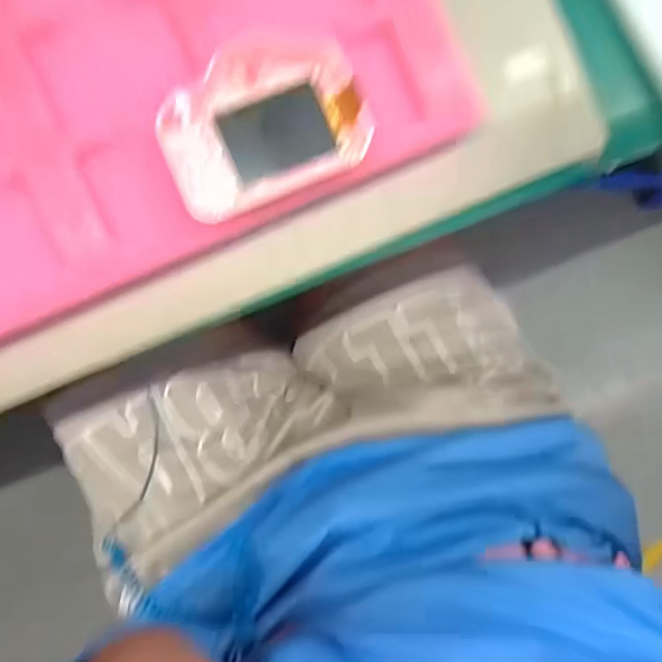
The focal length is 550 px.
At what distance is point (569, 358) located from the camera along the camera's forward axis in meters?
1.114

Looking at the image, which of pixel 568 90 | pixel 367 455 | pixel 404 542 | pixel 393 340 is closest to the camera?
pixel 568 90

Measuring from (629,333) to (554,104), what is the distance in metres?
0.892

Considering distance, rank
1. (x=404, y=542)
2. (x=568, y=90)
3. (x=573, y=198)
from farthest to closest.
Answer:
(x=573, y=198), (x=404, y=542), (x=568, y=90)

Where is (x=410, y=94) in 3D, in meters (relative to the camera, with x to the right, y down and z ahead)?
(0.036, -0.108, 0.251)

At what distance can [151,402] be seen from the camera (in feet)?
1.318

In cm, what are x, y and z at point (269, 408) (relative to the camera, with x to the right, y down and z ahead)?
(-4.8, 6.1, 43.1)

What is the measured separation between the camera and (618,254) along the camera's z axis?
1.018 meters

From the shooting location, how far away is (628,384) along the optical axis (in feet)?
3.447

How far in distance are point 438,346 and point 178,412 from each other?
201mm

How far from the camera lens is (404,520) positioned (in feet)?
1.171

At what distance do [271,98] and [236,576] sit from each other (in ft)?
0.934

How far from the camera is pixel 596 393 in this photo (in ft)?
3.593

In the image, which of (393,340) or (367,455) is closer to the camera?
(367,455)

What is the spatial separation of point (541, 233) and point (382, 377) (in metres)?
0.789

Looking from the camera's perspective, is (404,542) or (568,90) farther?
(404,542)

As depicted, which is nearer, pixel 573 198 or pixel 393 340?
pixel 393 340

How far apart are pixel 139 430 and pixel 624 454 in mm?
986

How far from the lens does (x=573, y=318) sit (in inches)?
43.11

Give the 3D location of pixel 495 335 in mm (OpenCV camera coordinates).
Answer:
(131, 3, 439)

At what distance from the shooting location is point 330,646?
28.6cm

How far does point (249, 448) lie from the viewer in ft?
1.345

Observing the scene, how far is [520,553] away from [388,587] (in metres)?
0.093
